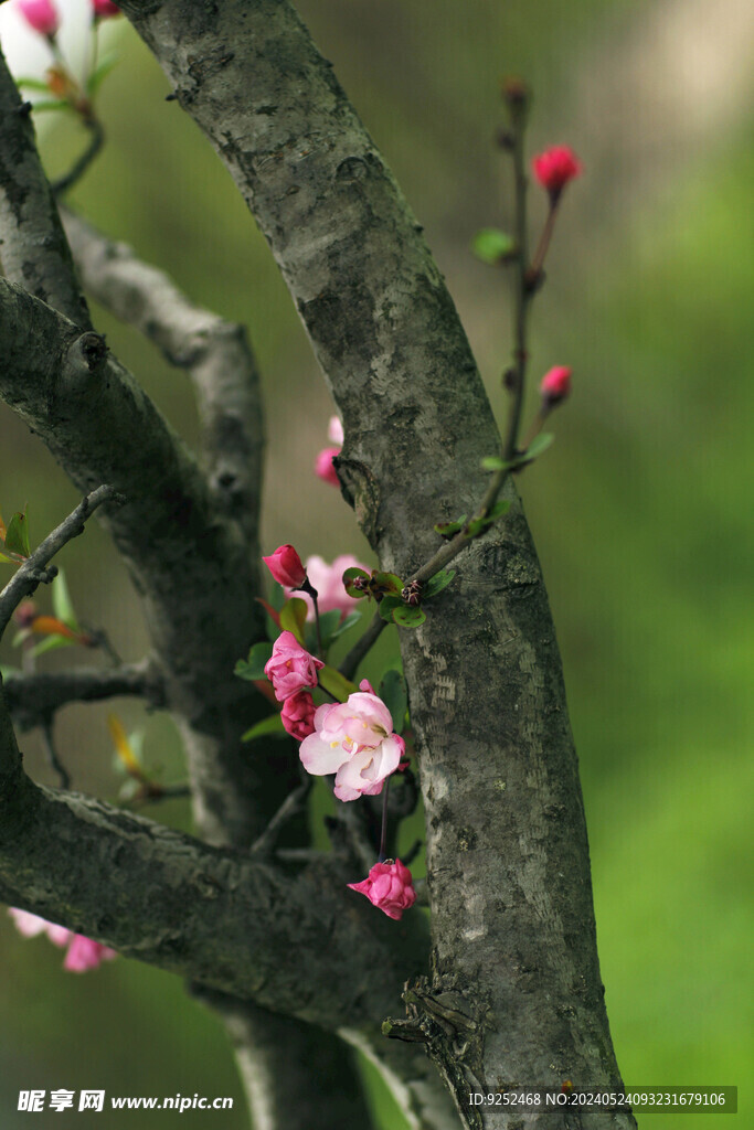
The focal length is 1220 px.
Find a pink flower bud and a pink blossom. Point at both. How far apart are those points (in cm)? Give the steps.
Pink flower bud: at (388, 888), depth ≈ 43.3 cm
Pink blossom: at (352, 745), depth ≈ 42.8 cm
Gap across the image ≈ 5.3 cm
Depth gap = 43.3 − 42.8 = 0.5 cm
Distance = √(gap across the image² + depth gap²) = √(5.3² + 0.5²) = 5.3 cm
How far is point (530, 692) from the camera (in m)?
0.418
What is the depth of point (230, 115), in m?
0.446
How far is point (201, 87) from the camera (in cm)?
44.8
